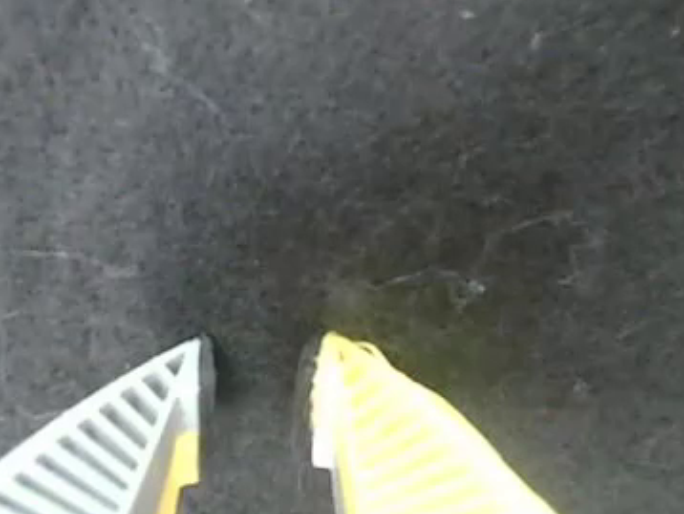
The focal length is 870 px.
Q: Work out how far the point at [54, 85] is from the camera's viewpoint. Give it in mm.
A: Roughly 115 millimeters from the viewpoint.
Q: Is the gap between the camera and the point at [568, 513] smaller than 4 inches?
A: No.
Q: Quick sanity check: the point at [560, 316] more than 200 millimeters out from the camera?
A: No.
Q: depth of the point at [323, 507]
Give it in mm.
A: The point at [323, 507] sits about 155 millimeters away.
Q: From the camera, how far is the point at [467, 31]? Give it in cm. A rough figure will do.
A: 11 centimeters, roughly.
